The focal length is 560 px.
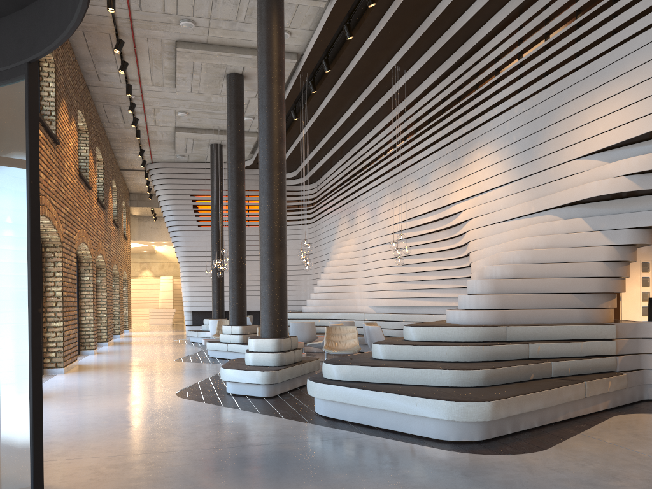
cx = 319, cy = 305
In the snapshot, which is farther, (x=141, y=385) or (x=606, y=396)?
(x=141, y=385)

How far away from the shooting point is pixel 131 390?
303 inches

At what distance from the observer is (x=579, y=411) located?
18.5 feet

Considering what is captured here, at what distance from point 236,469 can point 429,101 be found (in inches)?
353

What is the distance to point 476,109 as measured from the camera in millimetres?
8935

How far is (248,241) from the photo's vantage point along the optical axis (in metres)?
20.1

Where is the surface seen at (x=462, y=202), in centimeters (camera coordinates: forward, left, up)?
(946, -241, 173)

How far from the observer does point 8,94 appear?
304 centimetres

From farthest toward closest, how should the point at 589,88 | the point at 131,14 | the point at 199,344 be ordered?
the point at 199,344 > the point at 131,14 > the point at 589,88

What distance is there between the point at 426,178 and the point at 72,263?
6909 millimetres

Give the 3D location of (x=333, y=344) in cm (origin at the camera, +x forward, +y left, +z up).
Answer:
(980, -25, -69)

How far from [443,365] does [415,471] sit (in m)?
1.81

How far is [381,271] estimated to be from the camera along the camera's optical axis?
13.1 meters

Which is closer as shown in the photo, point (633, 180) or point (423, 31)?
point (633, 180)

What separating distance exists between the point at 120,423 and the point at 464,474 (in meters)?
3.46

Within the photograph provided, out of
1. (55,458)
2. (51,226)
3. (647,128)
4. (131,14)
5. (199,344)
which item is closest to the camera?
(55,458)

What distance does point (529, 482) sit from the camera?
363 cm

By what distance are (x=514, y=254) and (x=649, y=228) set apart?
4.82ft

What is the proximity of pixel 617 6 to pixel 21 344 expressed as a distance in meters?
6.69

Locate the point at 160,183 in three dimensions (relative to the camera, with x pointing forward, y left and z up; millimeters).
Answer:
(19764, 5588, 4302)

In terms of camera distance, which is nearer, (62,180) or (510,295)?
(510,295)

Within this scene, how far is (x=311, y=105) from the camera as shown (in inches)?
535

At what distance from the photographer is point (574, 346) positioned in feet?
20.0
